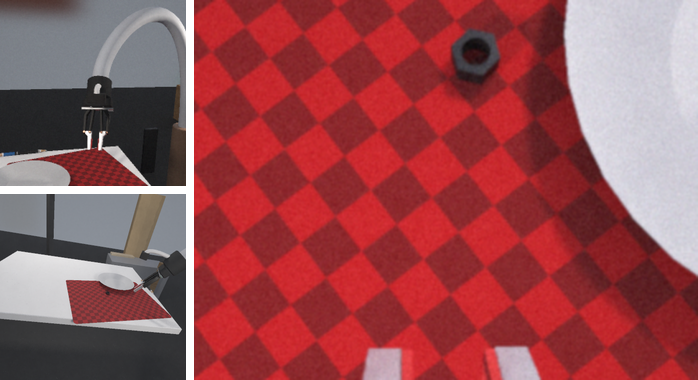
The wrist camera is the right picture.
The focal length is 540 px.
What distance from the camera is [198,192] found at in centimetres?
20.2

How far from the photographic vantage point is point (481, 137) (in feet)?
0.684

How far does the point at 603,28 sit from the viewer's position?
0.201 meters

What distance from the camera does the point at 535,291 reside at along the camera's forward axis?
7.68 inches

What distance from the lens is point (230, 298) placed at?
19.3 centimetres

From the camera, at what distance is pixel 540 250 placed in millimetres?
199

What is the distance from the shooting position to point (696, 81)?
21.0cm

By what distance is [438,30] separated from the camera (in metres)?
0.218
